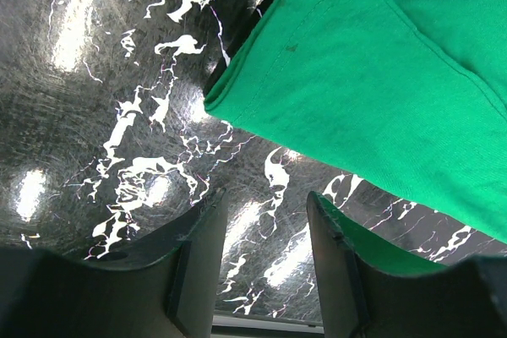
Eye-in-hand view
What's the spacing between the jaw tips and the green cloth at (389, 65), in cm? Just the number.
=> 10.5
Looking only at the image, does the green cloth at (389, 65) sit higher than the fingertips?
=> yes
